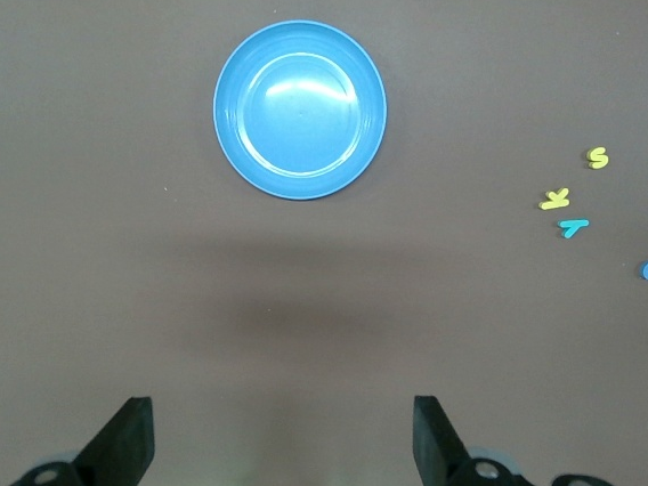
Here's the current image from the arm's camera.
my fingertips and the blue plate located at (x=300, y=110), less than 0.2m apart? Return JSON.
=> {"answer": false}
